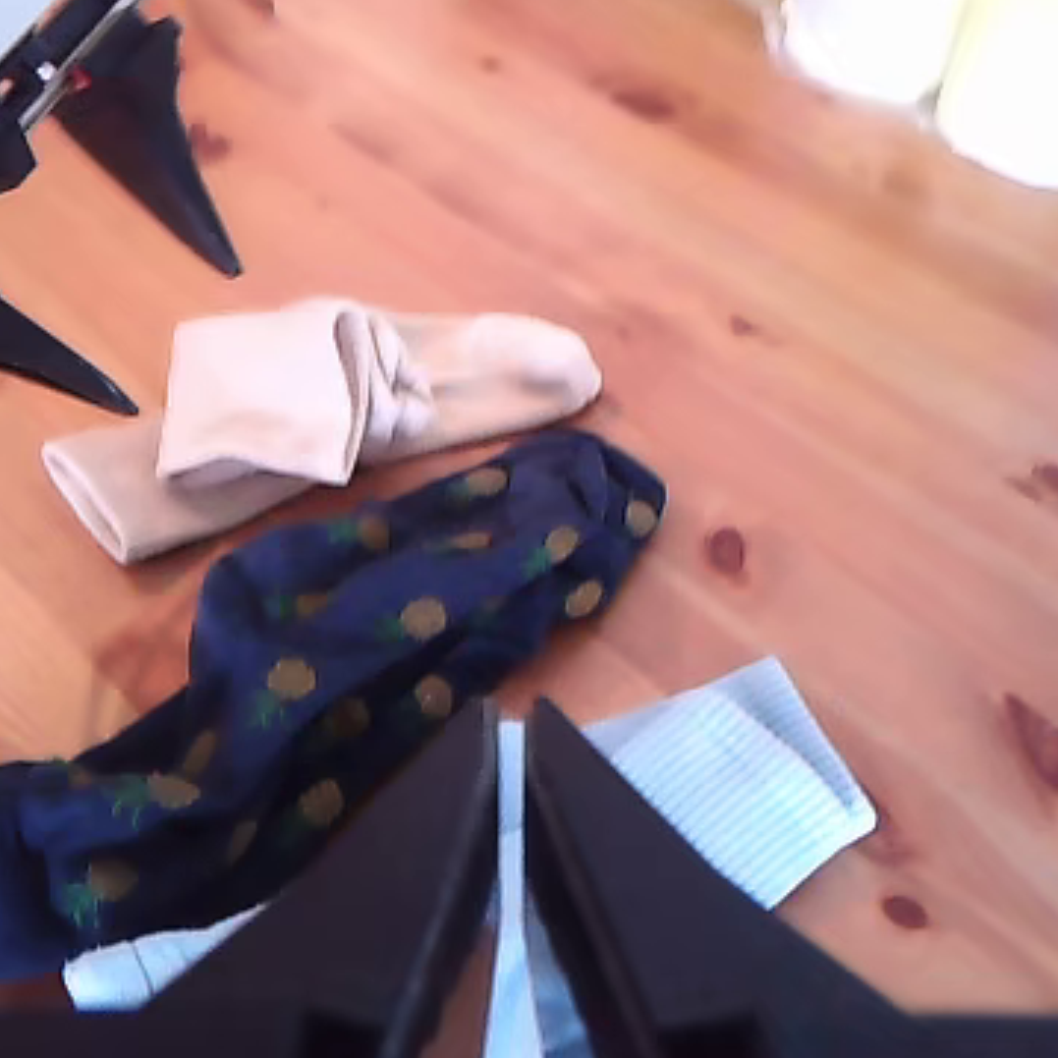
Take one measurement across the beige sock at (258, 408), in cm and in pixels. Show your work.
Physical size ~ 20.5 cm
Endpoints: (53, 477), (531, 318)
Size in the image = sqrt((531 - 53)**2 + (477 - 318)**2) = 504 px
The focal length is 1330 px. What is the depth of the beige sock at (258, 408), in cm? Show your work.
Distance = focal length * physical size / size in the image = 1330 * 20.5 / 504 = 54.1 cm
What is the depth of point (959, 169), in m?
0.712
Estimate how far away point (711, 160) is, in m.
0.705
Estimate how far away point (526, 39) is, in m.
0.781
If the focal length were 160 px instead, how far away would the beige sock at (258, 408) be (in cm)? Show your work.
Distance = focal length * physical size / size in the image = 160 * 20.5 / 504 = 6.5 cm
